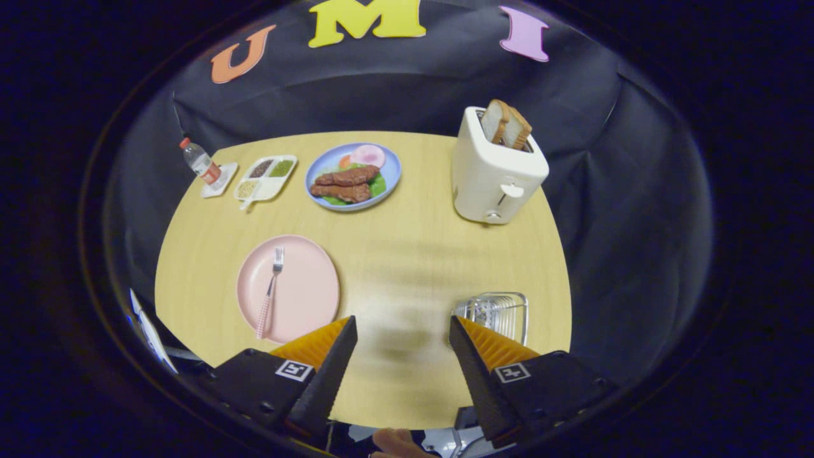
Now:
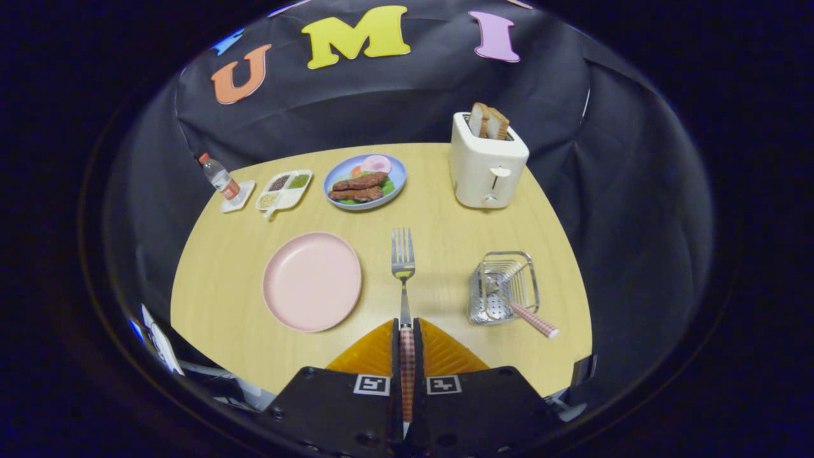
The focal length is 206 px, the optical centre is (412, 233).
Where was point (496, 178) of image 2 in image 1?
[505, 195]
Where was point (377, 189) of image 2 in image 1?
[364, 189]
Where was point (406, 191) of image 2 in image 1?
[397, 192]
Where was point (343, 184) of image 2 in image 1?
[327, 178]
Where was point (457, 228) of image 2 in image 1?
[450, 242]
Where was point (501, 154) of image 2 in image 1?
[516, 169]
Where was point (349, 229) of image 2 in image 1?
[330, 233]
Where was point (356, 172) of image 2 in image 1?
[344, 163]
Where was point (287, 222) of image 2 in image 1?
[265, 216]
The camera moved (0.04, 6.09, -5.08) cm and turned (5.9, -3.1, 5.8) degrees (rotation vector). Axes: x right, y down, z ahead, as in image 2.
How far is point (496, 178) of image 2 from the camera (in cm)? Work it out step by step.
Same point in image 1: (505, 195)
Lens distortion: too large to triangulate
Depth by eye ≈ 34.2 cm
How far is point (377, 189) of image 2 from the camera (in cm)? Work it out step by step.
Same point in image 1: (364, 189)
Lens distortion: too large to triangulate
Depth by eye ≈ 43.6 cm
